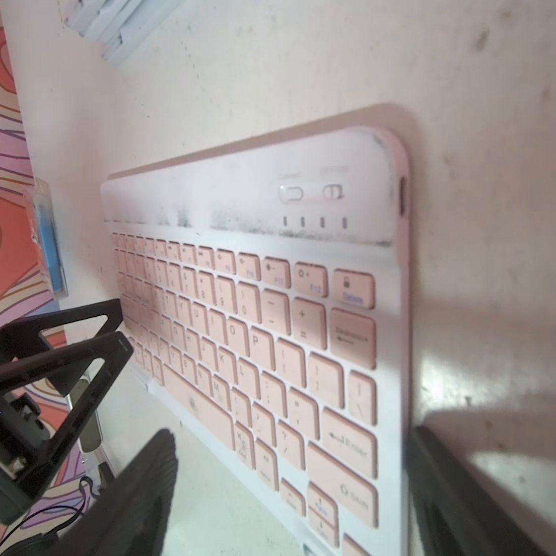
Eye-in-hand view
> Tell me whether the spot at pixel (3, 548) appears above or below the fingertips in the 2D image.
Below
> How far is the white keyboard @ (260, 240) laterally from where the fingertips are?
12 millimeters left
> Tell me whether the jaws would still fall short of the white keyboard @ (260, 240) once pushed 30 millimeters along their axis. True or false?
True
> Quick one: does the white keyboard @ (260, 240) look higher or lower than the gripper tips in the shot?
Higher
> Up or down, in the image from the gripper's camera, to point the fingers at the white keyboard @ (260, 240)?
Up
